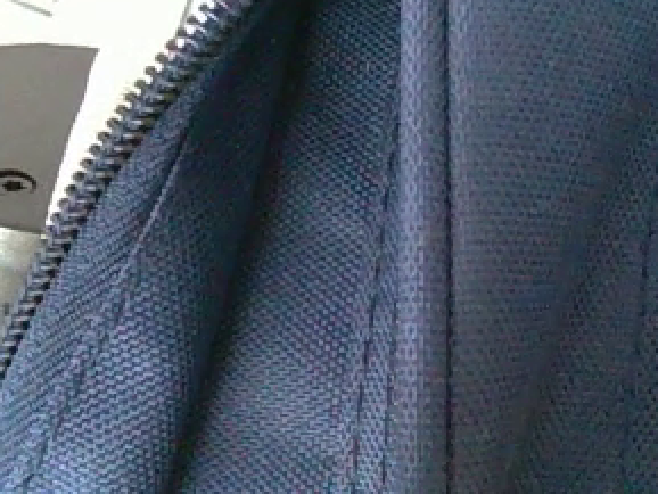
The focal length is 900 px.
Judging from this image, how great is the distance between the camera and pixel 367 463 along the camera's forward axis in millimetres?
108

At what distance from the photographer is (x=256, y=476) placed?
0.113m

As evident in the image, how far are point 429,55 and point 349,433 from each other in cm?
4.6

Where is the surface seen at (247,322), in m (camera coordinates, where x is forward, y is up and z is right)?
(0.112, -0.009, -0.010)

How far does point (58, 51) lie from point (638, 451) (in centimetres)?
11.4

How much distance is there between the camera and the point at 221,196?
110mm

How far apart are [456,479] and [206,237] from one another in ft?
0.136

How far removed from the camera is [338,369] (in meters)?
0.111

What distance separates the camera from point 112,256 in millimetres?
104

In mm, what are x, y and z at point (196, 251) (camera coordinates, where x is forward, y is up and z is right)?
(106, -1, -15)

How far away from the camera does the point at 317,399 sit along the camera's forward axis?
11.2 cm

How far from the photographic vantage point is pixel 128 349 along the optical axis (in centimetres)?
10.4

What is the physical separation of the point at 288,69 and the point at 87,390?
0.151 ft

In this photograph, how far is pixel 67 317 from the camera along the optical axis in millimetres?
104

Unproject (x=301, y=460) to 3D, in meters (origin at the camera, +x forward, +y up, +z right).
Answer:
(0.111, -0.027, -0.003)

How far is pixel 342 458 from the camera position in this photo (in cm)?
10.9
